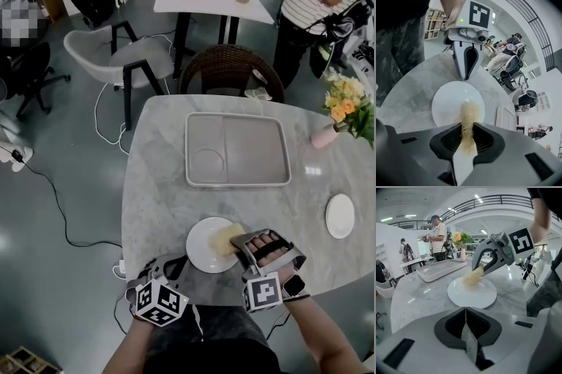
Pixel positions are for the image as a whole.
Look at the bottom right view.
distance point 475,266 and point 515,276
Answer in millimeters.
Close to 287 mm.
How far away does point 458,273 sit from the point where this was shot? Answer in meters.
Maybe 0.292 m.
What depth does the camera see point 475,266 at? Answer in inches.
6.7 in or so.
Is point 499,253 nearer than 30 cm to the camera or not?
yes
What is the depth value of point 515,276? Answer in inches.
The camera is 11.1 in from point 515,276.
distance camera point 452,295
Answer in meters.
That's 0.150 m.
